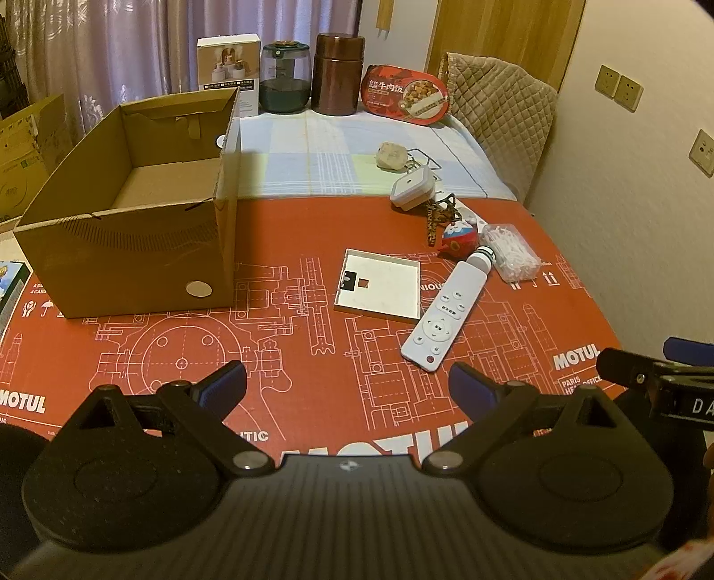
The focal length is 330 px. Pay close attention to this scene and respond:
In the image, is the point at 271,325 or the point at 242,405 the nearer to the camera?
the point at 242,405

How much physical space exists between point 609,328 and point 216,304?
1.641 ft

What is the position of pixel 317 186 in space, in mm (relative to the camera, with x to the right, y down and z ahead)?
(-47, -145, 486)

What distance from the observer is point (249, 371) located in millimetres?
278

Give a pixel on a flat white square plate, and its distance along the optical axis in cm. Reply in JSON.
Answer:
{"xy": [379, 285], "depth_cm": 36.4}

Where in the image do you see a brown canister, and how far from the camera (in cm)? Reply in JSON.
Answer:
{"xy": [338, 74], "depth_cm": 62.8}

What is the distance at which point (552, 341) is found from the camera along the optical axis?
0.335 metres

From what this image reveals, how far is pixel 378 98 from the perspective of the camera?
0.701 metres

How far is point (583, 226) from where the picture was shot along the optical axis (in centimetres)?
84.8

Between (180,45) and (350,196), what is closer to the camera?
(350,196)

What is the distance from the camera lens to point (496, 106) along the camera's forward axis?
0.779 meters

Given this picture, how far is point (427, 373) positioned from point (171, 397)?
252mm

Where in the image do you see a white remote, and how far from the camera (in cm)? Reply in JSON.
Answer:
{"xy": [441, 314], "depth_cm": 32.8}

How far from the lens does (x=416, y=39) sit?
2.471 ft

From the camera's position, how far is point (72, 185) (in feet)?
0.941

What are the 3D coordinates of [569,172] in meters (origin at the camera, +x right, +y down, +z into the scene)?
(0.714, -0.357, 0.866)

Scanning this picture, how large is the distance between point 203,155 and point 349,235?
30.8 centimetres

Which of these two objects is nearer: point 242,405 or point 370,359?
point 242,405

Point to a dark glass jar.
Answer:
(284, 75)

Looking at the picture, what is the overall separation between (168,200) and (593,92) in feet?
3.732

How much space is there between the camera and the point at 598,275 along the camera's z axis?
2.654 ft

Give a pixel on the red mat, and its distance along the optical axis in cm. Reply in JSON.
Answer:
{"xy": [312, 365], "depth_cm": 29.0}

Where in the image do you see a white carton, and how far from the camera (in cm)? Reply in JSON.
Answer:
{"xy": [230, 72], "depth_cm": 55.6}
